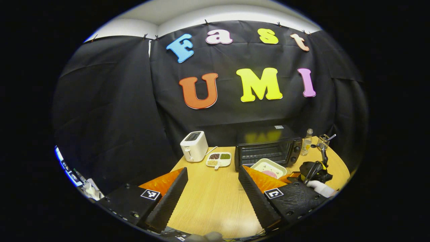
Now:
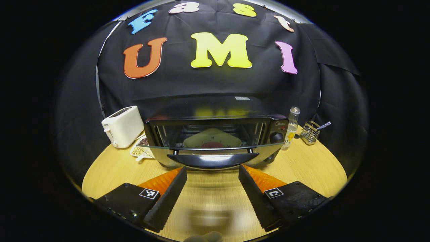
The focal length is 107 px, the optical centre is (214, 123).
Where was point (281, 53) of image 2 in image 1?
[302, 80]
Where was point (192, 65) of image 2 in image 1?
[241, 100]
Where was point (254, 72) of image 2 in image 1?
[284, 101]
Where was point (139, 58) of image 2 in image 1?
[197, 91]
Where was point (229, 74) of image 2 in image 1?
[268, 105]
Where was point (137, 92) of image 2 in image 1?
[199, 120]
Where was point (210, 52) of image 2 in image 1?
[252, 88]
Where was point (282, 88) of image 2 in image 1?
[304, 110]
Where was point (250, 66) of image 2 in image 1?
[281, 97]
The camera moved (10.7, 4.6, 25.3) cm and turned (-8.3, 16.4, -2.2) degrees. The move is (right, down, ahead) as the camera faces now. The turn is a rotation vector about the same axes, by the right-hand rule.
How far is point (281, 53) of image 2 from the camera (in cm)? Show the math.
Match in image 1: (302, 80)
Lens distortion: too large to triangulate
Depth ≈ 43.0 cm
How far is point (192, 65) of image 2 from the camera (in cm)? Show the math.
Match in image 1: (241, 100)
Lens distortion: too large to triangulate
Depth ≈ 46.0 cm
